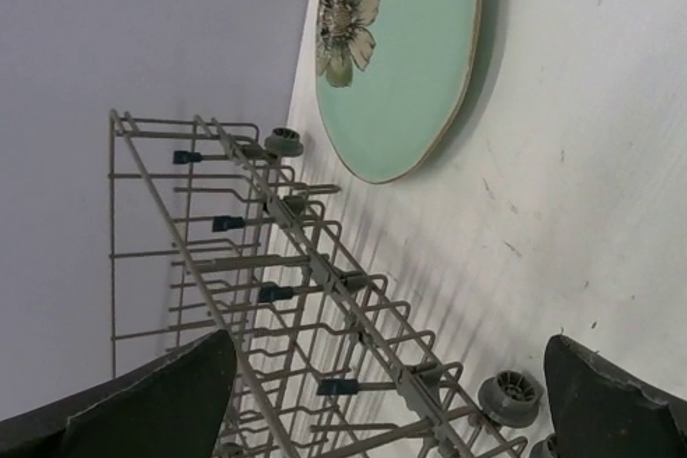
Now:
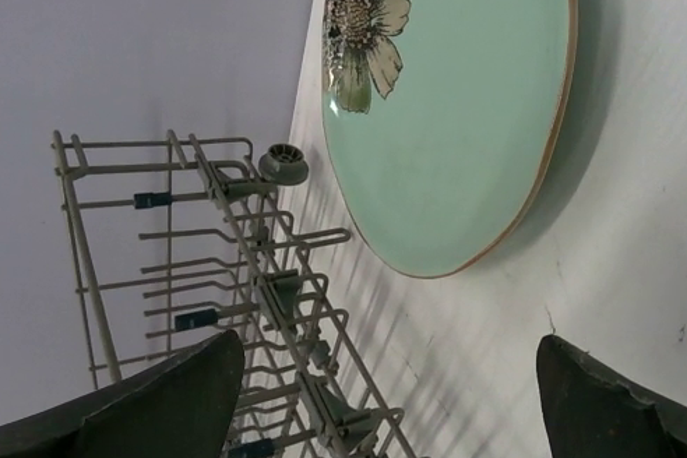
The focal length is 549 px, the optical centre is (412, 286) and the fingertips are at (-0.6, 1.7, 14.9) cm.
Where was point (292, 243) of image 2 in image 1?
[294, 186]
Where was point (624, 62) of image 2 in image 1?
[514, 1]
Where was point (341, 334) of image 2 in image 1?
[336, 244]
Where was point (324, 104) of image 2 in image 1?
[318, 84]
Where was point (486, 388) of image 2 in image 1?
[447, 260]
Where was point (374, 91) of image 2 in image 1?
[355, 68]
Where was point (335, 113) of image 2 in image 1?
[326, 89]
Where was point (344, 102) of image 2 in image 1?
[332, 81]
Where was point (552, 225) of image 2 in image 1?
[481, 120]
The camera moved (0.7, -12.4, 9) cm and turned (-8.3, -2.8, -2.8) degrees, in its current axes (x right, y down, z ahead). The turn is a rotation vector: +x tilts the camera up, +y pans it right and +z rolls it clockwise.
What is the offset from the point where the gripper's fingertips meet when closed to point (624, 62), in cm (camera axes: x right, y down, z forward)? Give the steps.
Same point in image 1: (514, 1)
Lens distortion: small
With the camera's turn undone = (514, 1) rotated by (8.3, 2.8, 2.8) degrees = (570, -106)
Shift in y = -106 - 62 = -168 px
Pixels from centre = -106 - 286 = -392 px
Depth = (focal length · move down - pixels from centre · move ahead) / shift = (549 · (-12.4) - (-392) · 9) / (-168) = (-6807.6 - (-3528)) / (-168) = -3279.6 / (-168) = 19.5 cm
Right of the camera = (x - centre x) · depth / focal length = (624 - 412) · 19.5 / 549 = 7.5 cm
Down from the camera = (y - centre y) · depth / focal length = (62 - 286) · 19.5 / 549 = -8.0 cm
Offset = (right, down, depth) - fingertips = (7.5, -8.0, 19.5) - (-0.6, 1.7, 14.9) = (8.1, -9.7, 4.6) cm
Between the fingers? no
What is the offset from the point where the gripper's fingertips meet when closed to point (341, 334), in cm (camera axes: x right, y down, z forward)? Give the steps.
Same point in image 1: (336, 244)
Lens distortion: small
With the camera's turn undone = (336, 244) rotated by (8.3, 2.8, 2.8) degrees = (366, 160)
Shift in y = 160 - 334 = -174 px
Pixels from centre = 160 - 286 = -126 px
Depth = (focal length · move down - pixels from centre · move ahead) / shift = (549 · (-12.4) - (-126) · 9) / (-174) = (-6807.6 - (-1134)) / (-174) = -5673.6 / (-174) = 32.6 cm
Right of the camera = (x - centre x) · depth / focal length = (341 - 412) · 32.6 / 549 = -4.2 cm
Down from the camera = (y - centre y) · depth / focal length = (334 - 286) · 32.6 / 549 = 2.9 cm
Offset = (right, down, depth) - fingertips = (-4.2, 2.9, 32.6) - (-0.6, 1.7, 14.9) = (-3.6, 1.2, 17.7) cm
Between the fingers? no
